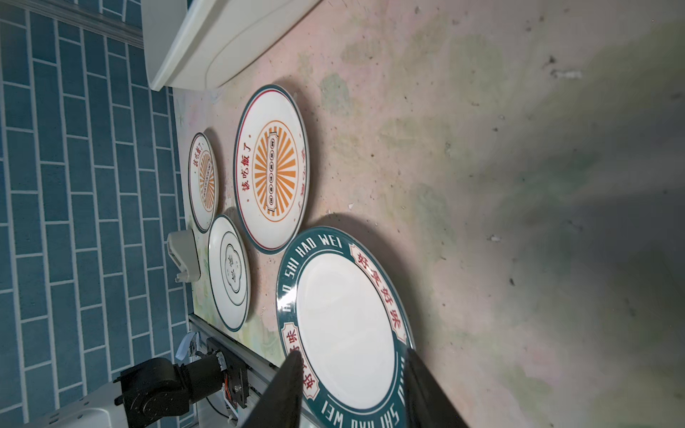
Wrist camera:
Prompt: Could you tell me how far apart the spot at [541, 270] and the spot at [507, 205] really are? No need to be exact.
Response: approximately 3 cm

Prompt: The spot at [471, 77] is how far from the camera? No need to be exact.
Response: approximately 14 cm

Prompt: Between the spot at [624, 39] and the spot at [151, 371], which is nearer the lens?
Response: the spot at [624, 39]

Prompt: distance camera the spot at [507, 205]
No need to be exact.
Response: approximately 13 cm

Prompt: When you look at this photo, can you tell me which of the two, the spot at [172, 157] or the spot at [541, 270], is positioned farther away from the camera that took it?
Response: the spot at [172, 157]

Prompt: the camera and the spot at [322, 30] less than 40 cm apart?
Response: yep

